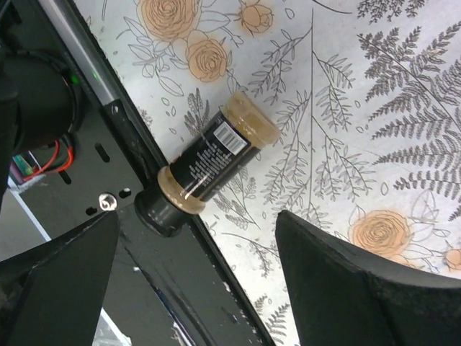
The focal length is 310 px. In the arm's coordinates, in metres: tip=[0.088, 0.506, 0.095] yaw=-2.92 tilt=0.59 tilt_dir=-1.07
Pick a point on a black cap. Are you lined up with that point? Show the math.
Black cap: at (161, 215)
Going straight down, the gripper lands at: (210, 182)
Error right in the picture ~ -0.033 m
Error up in the picture ~ -0.025 m
Picture right, in the arm's axes = (cos(yaw), sin(yaw)) = (cos(-2.92), sin(-2.92)) = (-0.976, -0.220)
Picture up, in the arm's axes = (-sin(yaw), cos(yaw)) = (0.220, -0.976)
Move = error right * picture right + error up * picture up = -0.033 * (-0.976, -0.220) + (-0.025) * (0.220, -0.976) = (0.027, 0.032) m
Goal = tip + move = (0.088, 0.506) + (0.027, 0.032) = (0.115, 0.538) m
Length of the move = sqrt(0.027**2 + 0.032**2) = 0.042 m
Lined up (within 0.02 m)? 0.042 >= 0.02, so no
